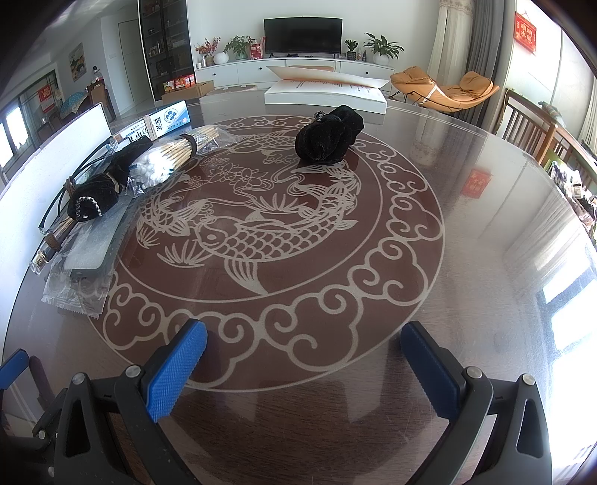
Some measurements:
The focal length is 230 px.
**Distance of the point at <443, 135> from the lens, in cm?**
Estimated at 28.5 cm.

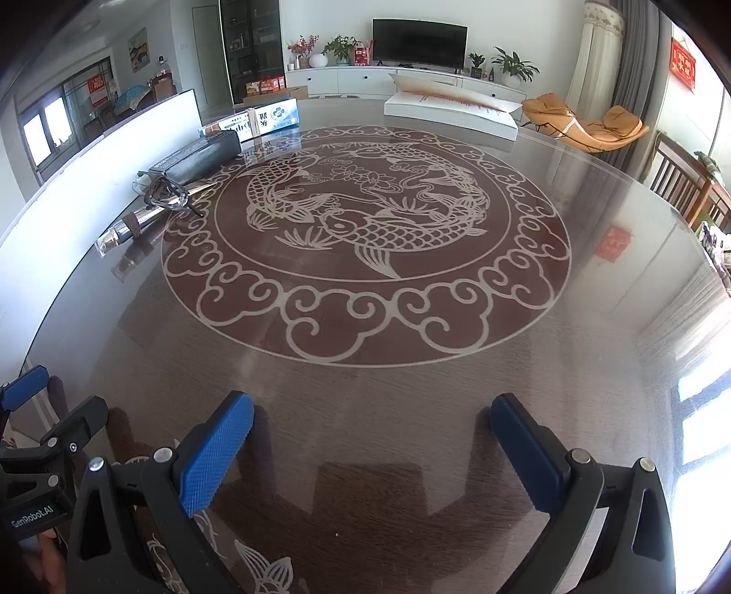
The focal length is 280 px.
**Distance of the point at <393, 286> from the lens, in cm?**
Estimated at 15.4 cm.

